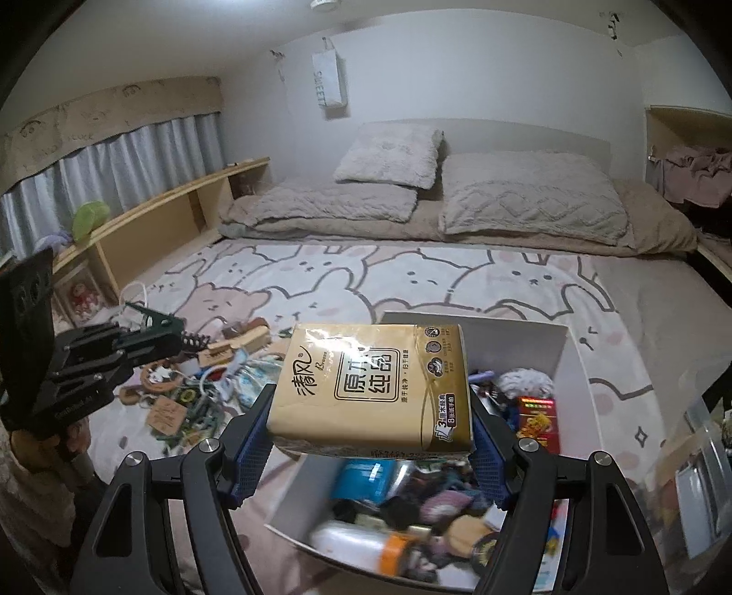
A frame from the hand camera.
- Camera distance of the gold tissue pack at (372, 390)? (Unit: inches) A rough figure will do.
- The gold tissue pack at (372, 390) sits about 4 in away.
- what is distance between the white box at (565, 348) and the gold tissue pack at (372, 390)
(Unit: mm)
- Roughly 335 mm in a straight line.
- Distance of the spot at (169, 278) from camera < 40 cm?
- no
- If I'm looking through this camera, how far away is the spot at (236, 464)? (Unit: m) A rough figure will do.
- Looks like 0.07 m.
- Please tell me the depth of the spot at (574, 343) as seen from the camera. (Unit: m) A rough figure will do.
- Its depth is about 0.28 m.
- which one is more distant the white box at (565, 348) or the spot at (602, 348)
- The spot at (602, 348) is further.
